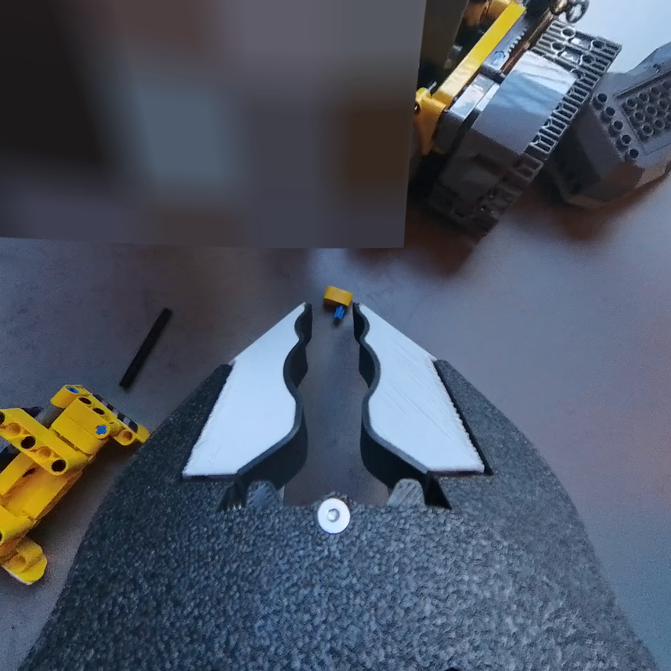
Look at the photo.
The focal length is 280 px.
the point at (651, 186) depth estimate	7.1 inches
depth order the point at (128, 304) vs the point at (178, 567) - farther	The point at (128, 304)
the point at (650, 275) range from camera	6.5 inches
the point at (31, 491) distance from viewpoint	4.8 inches
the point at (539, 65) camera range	4.5 inches
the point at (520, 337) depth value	6.2 inches
